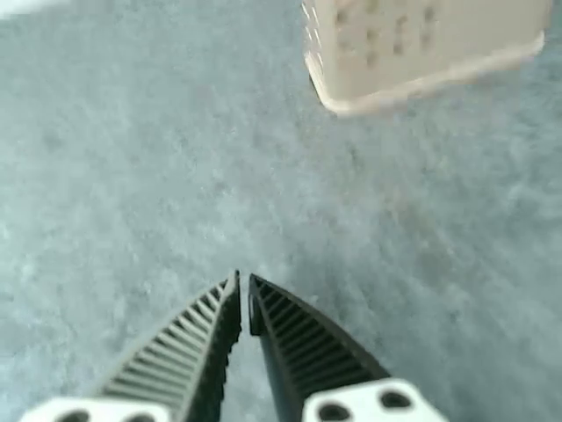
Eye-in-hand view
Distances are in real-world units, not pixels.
Find the distance between the point at (107, 315) and the point at (559, 318). Round it.

In the real scene, the point at (107, 315) and the point at (559, 318) are separated by 21 cm, point to point.

Find the distance between the point at (215, 148) and the point at (557, 284). Round it.

In the real scene, the point at (215, 148) and the point at (557, 284) are separated by 18 cm, point to point.

Find the distance between the point at (255, 157) and the point at (536, 85). Round it.

In the real scene, the point at (255, 157) and the point at (536, 85) are separated by 15 cm, point to point.

Need the farther of the point at (557, 284) and the point at (536, 85) from the camera.

Out of the point at (557, 284) and the point at (536, 85), the one further from the camera is the point at (536, 85).

Depth reading at the point at (399, 258)? Round it.

From where the picture was taken, the point at (399, 258) is about 19 cm away.

The point at (215, 148) or the point at (559, 318), farther from camera?

In terms of distance to the camera, between the point at (215, 148) and the point at (559, 318) the larger belongs to the point at (215, 148).

